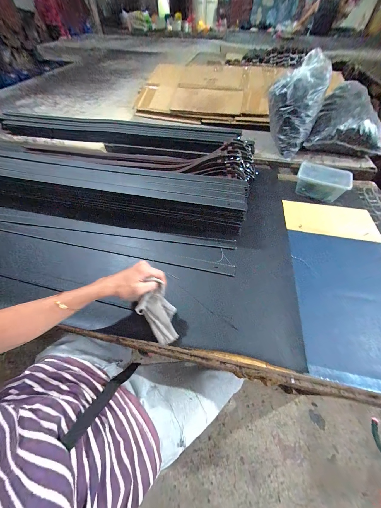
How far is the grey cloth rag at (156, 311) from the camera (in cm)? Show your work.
Edge pixels: (146, 279), (176, 340)
Actual span ~ 14.3 cm
Span in the image = sqrt((176 - 146)**2 + (340 - 279)**2) = 68 px
Focal length ~ 180 px
Depth = focal length * actual span / span in the image = 180 * 14.3 / 68 = 37.9 cm
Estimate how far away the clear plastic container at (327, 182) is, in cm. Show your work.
Edge pixels: (297, 174), (352, 187)
Actual span ~ 21.5 cm
Span in the image = sqrt((352 - 297)**2 + (187 - 174)**2) = 57 px
Depth = focal length * actual span / span in the image = 180 * 21.5 / 57 = 67.9 cm
